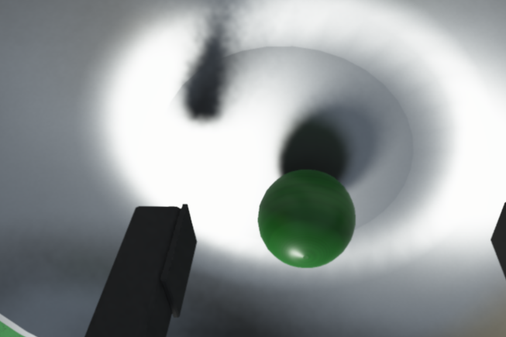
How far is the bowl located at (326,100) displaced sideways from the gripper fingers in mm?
5 mm left.
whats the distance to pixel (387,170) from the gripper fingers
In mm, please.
Approx. 25 mm.
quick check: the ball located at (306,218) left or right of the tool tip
Left.
